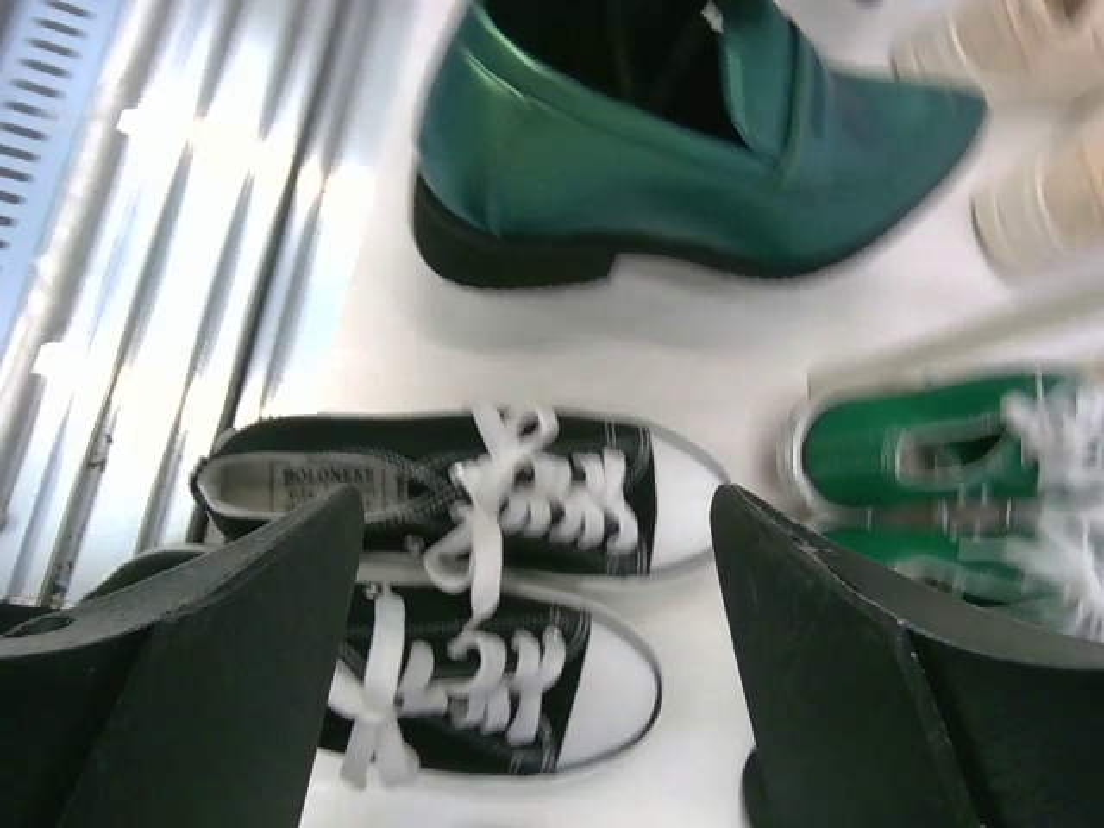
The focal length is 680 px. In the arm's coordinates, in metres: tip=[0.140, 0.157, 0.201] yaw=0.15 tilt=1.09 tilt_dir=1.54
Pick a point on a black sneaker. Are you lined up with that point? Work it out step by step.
Black sneaker: pixel (577, 495)
Spot straight below the gripper: (432, 525)
Error right in the picture ≈ 0.063 m
Error up in the picture ≈ 0.014 m
Picture right, in the arm's axes = (cos(yaw), sin(yaw)) = (cos(0.15), sin(0.15)) = (0.989, 0.149)
Picture up, in the arm's axes = (-sin(yaw), cos(yaw)) = (-0.149, 0.989)
Move = error right × picture right + error up × picture up = 0.063 × (0.989, 0.149) + 0.014 × (-0.149, 0.989) = (0.060, 0.023) m
New position = tip + move = (0.140, 0.157) + (0.060, 0.023) = (0.200, 0.180) m
Length of the move = √(0.060² + 0.023²) = 0.064 m
Lined up (within 0.02 m)? 0.064 ≥ 0.02, so no
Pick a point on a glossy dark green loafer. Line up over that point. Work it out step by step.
Glossy dark green loafer: pixel (595, 130)
Spot straight below the gripper: (432, 525)
Error right in the picture ≈ 0.038 m
Error up in the picture ≈ 0.134 m
Picture right, in the arm's axes = (cos(yaw), sin(yaw)) = (cos(0.15), sin(0.15)) = (0.989, 0.149)
Picture up, in the arm's axes = (-sin(yaw), cos(yaw)) = (-0.149, 0.989)
Move = error right × picture right + error up × picture up = 0.038 × (0.989, 0.149) + 0.134 × (-0.149, 0.989) = (0.018, 0.138) m
New position = tip + move = (0.140, 0.157) + (0.018, 0.138) = (0.158, 0.295) m
Length of the move = √(0.018² + 0.138²) = 0.139 m
Lined up before moving (within 0.02 m)? 0.139 ≥ 0.02, so no
